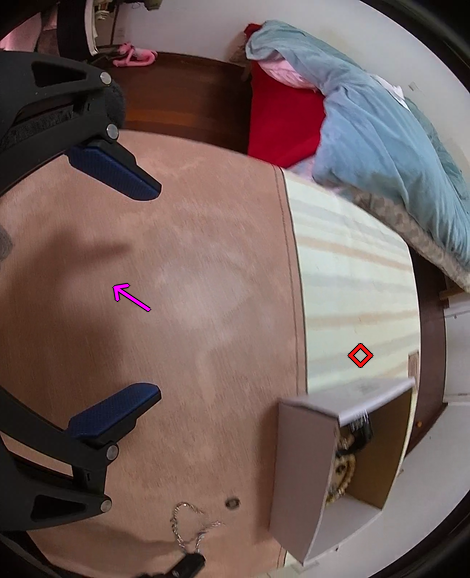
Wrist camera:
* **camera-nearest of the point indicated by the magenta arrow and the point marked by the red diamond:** point indicated by the magenta arrow
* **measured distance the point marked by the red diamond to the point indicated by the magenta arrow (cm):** 25
